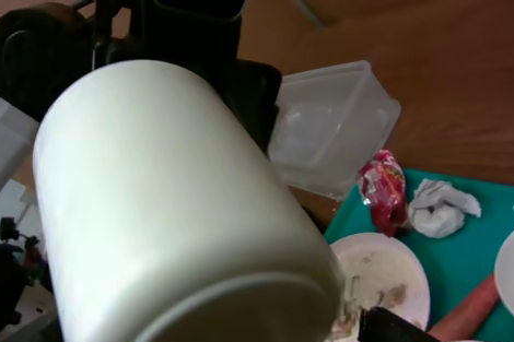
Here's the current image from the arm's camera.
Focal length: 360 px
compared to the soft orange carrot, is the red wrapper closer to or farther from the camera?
Farther
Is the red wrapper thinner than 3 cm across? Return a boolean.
False
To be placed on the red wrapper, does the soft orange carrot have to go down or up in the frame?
Up
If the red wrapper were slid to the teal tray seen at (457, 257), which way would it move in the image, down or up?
Down
